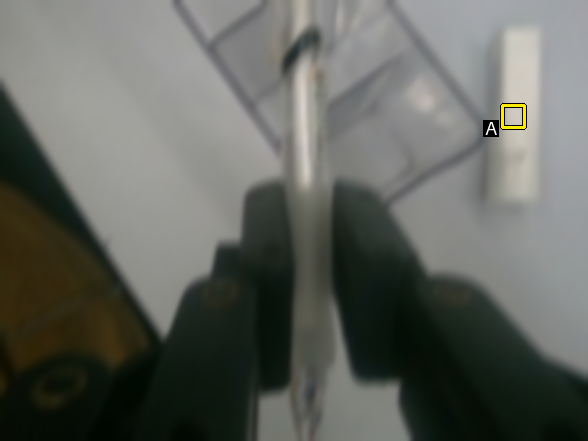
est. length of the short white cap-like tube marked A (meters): 0.088
